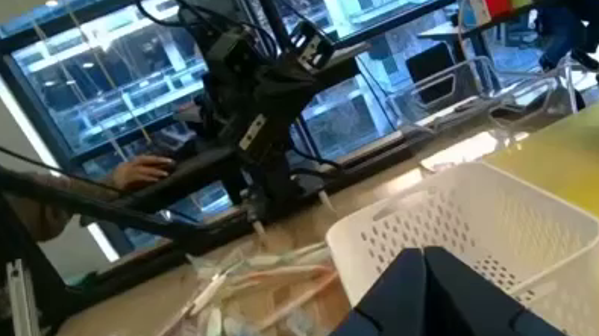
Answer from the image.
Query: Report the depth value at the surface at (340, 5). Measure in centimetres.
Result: The surface at (340, 5) sits about 366.0 cm away.
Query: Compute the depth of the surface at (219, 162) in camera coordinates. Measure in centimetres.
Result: Looks like 112.2 cm.
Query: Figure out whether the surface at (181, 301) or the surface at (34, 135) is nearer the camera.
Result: The surface at (181, 301) is closer to the camera.
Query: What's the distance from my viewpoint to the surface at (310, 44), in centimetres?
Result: That's 61.1 cm.
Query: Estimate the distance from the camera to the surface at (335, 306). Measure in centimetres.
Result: 45.8 cm from the camera.
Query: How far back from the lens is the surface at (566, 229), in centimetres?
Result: Around 28.6 cm.
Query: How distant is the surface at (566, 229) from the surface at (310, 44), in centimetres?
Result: Around 40.6 cm, point to point.
